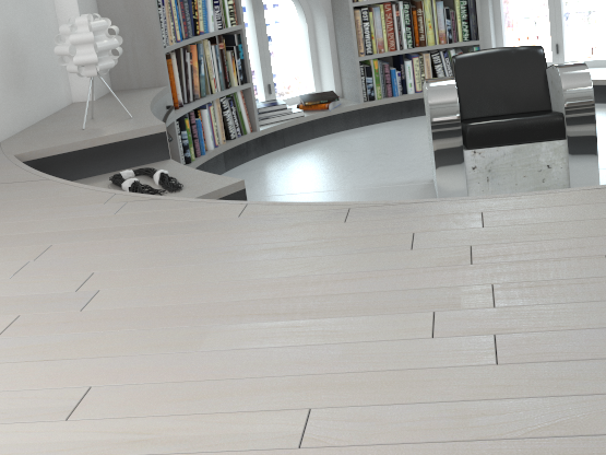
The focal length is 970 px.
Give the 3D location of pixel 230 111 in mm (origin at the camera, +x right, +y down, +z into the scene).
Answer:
(-474, -767, 6358)

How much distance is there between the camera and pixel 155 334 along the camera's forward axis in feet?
7.29

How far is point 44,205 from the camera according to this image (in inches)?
134

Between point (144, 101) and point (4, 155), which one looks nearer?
point (4, 155)

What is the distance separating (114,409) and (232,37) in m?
4.72

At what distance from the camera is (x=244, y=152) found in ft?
21.1

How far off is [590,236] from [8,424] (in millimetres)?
1428

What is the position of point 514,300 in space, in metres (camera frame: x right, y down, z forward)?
(0.46, 0.16, 2.13)

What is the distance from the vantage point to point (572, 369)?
5.92 feet

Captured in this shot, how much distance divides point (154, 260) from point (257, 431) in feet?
3.38

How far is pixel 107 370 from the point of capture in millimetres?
2077

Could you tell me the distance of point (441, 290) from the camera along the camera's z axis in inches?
87.9

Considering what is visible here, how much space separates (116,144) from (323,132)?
8.76 feet

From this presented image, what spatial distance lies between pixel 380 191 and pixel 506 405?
375cm

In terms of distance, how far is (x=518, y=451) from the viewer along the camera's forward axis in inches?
62.2

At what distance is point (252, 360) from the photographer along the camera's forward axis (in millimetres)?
2027

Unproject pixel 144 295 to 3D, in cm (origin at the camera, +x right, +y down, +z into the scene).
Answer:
(-39, 17, 245)

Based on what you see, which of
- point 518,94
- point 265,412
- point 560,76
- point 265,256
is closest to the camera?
point 265,412

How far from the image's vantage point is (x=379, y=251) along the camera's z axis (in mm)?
2532

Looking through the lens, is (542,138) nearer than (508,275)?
No

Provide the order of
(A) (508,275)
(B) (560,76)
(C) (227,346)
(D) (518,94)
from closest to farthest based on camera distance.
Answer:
1. (C) (227,346)
2. (A) (508,275)
3. (B) (560,76)
4. (D) (518,94)

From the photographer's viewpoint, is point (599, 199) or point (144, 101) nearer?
point (599, 199)

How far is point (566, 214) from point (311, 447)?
122 centimetres
